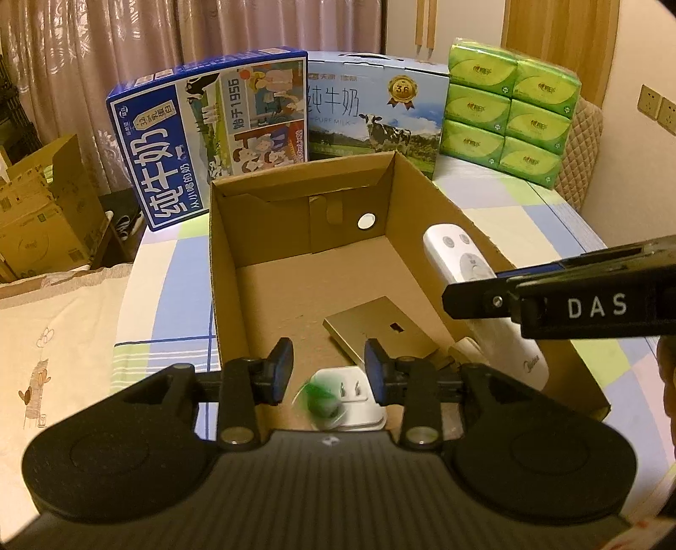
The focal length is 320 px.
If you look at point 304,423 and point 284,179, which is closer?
point 304,423

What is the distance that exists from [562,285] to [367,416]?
0.627 ft

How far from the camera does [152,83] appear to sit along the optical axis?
29.4cm

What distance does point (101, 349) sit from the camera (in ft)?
1.87

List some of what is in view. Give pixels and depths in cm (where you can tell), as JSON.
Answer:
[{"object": "remote", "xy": [458, 254], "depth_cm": 17.0}, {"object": "open cardboard box", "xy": [219, 262]}, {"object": "gold flat plate", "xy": [380, 334]}, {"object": "white plug adapter", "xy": [361, 402], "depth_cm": 24.1}]

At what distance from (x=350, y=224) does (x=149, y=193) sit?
290 mm

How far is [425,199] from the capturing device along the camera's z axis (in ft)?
1.02

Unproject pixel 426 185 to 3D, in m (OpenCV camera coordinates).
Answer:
(0.096, -0.082, 0.301)

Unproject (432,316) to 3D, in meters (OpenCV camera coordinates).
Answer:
(0.112, 0.054, 0.335)

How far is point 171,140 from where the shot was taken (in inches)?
14.10

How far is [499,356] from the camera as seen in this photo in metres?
0.15

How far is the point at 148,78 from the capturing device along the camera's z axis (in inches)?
12.42

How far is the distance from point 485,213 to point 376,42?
1.12 meters

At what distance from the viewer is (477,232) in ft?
0.79

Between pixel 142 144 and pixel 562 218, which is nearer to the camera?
pixel 142 144

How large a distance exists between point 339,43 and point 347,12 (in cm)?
16.3

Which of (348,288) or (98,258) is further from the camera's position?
(98,258)

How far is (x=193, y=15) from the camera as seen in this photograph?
2.753 feet
